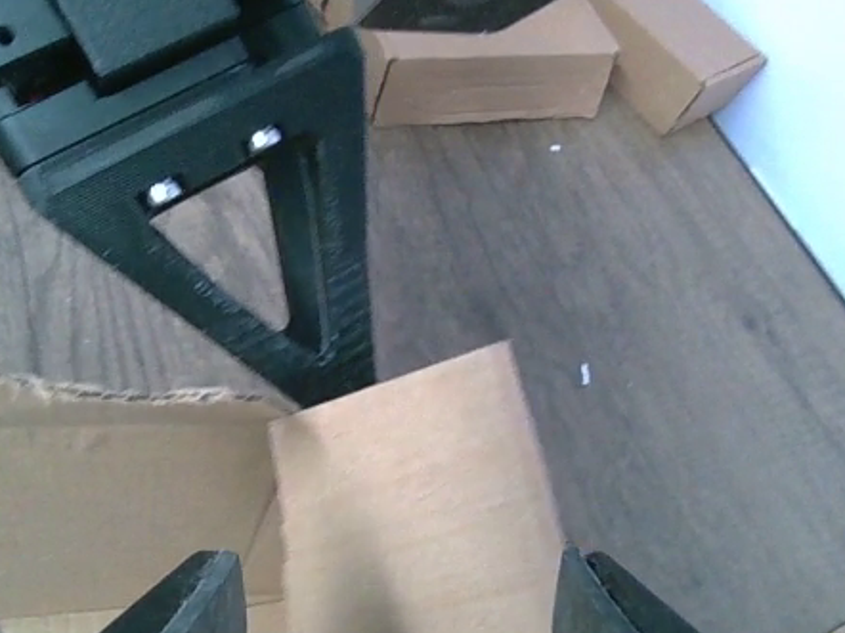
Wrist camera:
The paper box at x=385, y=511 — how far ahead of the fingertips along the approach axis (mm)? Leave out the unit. 38
